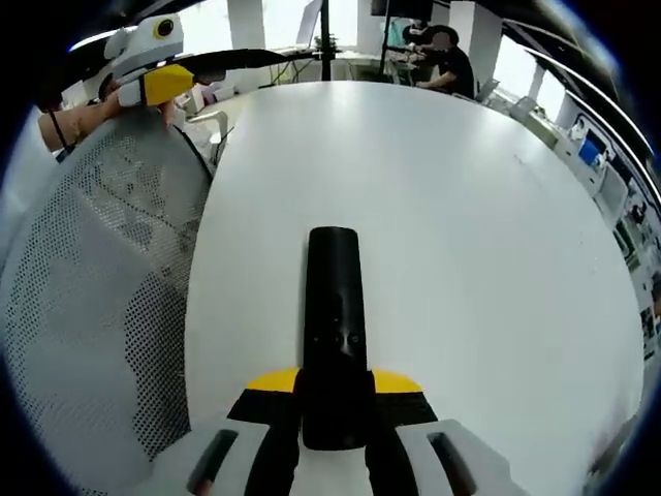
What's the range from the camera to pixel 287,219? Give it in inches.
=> The camera is 7.4 in from pixel 287,219.
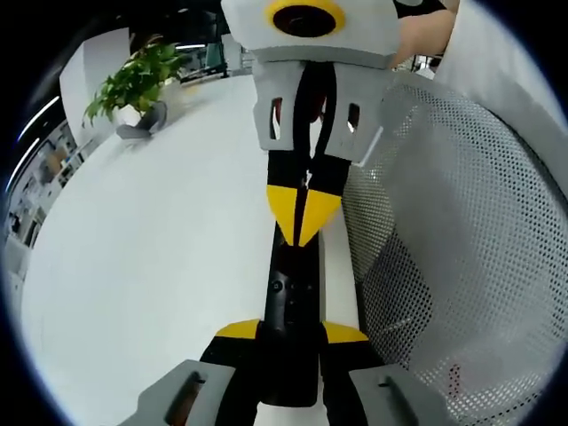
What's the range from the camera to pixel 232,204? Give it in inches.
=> The camera is 7.7 in from pixel 232,204.
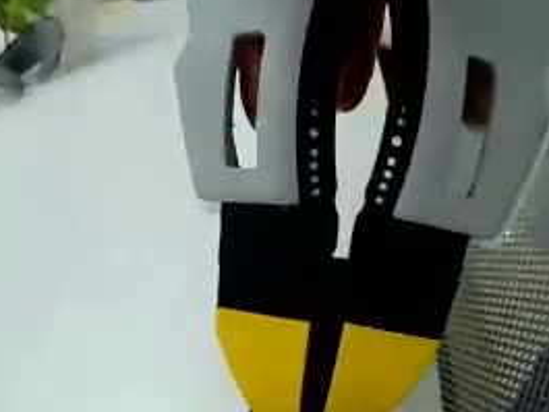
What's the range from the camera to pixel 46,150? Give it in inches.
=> The camera is 13.0 in from pixel 46,150.
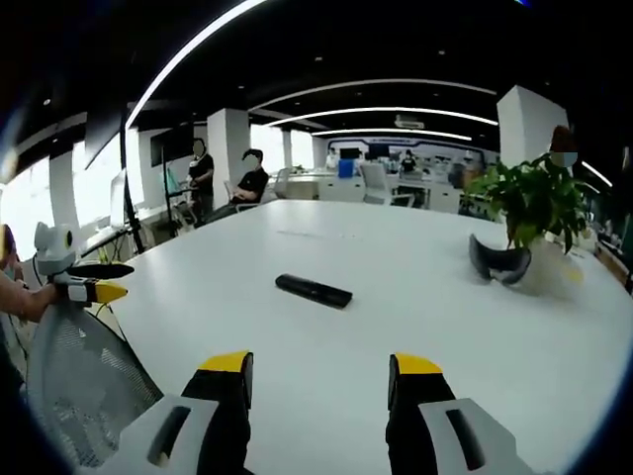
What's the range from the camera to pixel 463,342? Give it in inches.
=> The camera is 8.9 in from pixel 463,342.
